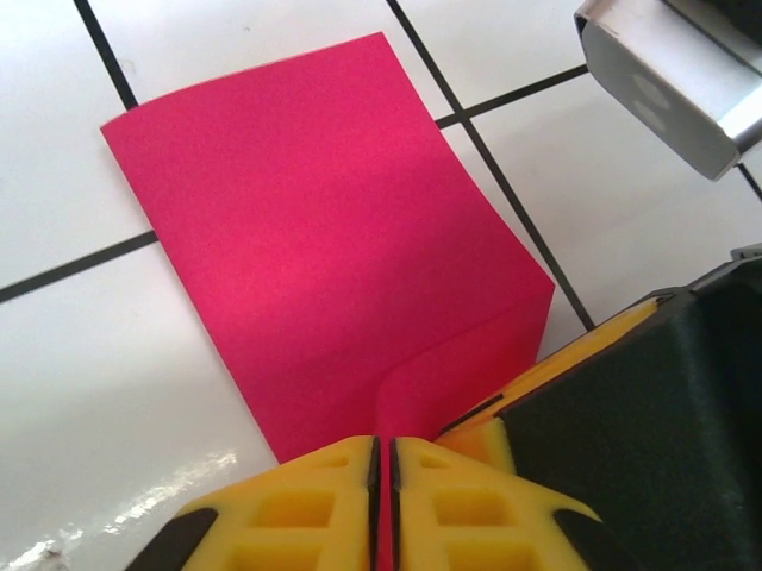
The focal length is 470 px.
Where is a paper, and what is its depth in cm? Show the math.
Location: (369, 300)
Opposite edges: (201, 317), (466, 173)
Span in pixels = sqrt((466 - 201)^2 + (317 - 173)^2) = 302 px
Actual span: about 9.7 cm
Depth = focal length * actual span / span in pixels = 470 * 9.7 / 302 = 15.1 cm
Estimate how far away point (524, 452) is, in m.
0.08
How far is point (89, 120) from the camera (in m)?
0.14
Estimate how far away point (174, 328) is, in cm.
13.0
